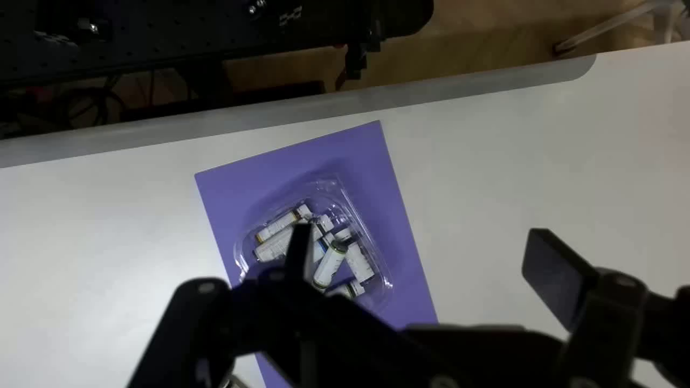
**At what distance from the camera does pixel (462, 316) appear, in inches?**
It's roughly 23.3 in from the lens.

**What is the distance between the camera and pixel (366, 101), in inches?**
That's 21.8 in.

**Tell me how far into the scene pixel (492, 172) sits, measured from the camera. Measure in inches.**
Pixel (492, 172) sits about 23.3 in away.

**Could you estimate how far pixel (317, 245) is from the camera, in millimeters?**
523 mm, roughly.

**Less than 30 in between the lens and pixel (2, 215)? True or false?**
True.

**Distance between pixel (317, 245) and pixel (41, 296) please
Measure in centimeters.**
Straight line: 34.1 cm.

